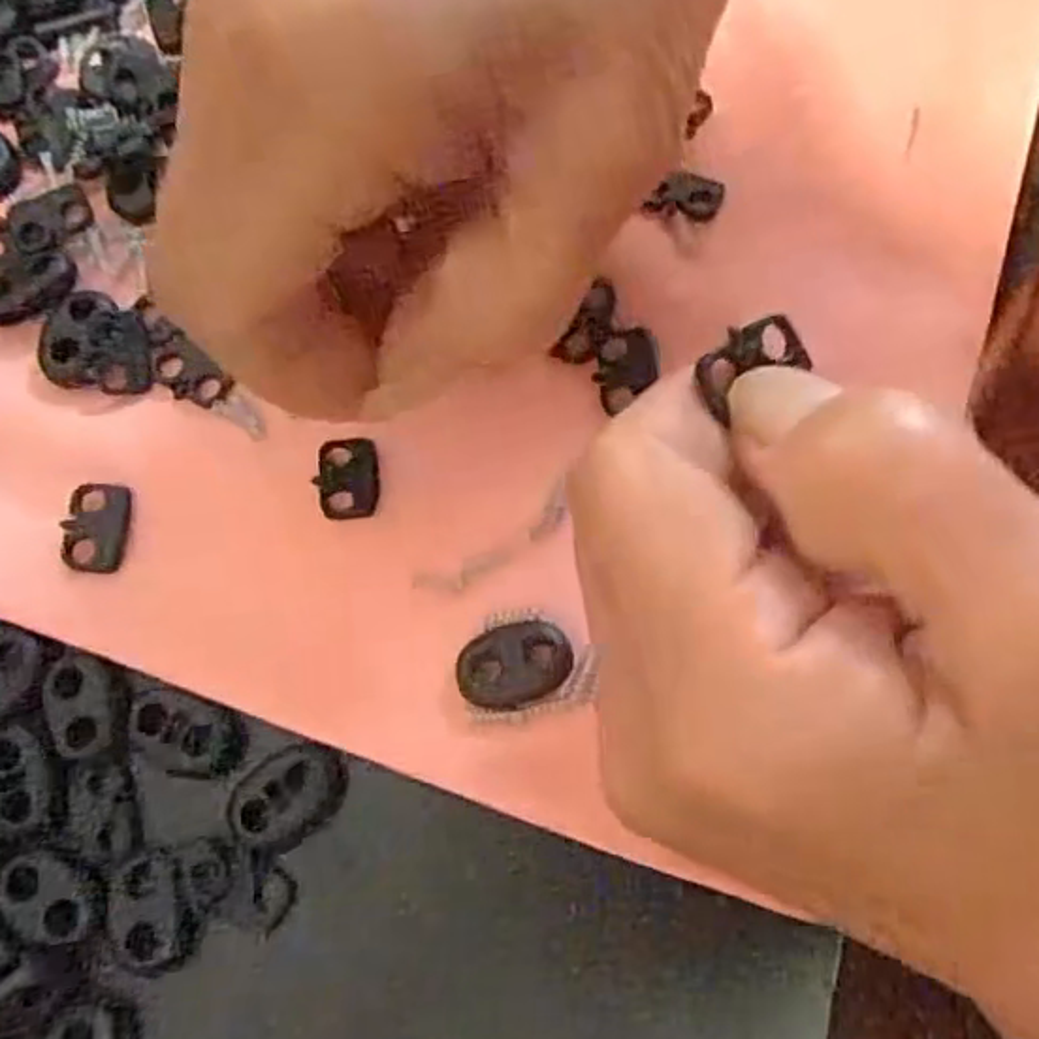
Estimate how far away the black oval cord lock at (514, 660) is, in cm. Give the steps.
Opposite edges: (455, 665), (574, 665)
Physical span ≈ 2.2 cm
Span in pixels = 574 - 455 = 119 px
Focal length ≈ 1050 px
Depth = focal length · physical span / span in pixels = 1050 · 2.2 / 119 = 19.4 cm
